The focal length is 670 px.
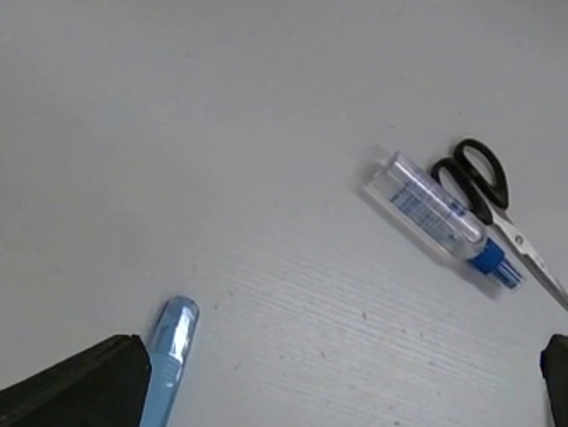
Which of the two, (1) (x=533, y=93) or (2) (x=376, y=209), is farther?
(1) (x=533, y=93)

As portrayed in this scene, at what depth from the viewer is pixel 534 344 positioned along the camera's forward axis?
0.468m

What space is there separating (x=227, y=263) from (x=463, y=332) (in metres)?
0.170

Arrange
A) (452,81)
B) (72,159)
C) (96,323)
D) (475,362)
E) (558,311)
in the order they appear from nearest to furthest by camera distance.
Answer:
(96,323) → (72,159) → (475,362) → (558,311) → (452,81)

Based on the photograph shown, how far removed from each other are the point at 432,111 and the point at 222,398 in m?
0.270

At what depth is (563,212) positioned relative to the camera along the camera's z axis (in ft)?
1.709

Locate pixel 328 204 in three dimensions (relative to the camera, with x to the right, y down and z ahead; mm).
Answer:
(31, -6, 457)

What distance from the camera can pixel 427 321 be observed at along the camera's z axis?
1.468 feet

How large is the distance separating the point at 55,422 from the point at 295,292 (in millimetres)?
319

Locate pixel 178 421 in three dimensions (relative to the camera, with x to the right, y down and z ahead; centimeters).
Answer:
(-5.9, 11.7, 37.8)

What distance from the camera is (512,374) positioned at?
45.2 cm

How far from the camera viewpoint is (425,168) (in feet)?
1.619

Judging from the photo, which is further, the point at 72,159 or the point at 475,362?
the point at 475,362

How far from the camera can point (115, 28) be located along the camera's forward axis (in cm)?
45.6

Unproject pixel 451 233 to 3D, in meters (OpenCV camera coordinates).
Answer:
(0.116, 0.014, 0.455)

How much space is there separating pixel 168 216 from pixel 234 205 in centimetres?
4.2

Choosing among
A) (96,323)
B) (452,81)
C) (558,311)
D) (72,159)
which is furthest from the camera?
(452,81)

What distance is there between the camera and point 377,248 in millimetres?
456

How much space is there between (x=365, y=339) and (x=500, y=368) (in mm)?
105

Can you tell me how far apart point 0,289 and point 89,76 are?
0.143m

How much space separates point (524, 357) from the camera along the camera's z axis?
1.512 feet

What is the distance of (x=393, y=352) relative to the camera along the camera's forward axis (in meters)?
0.431

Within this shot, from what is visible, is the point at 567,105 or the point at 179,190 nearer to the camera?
the point at 179,190
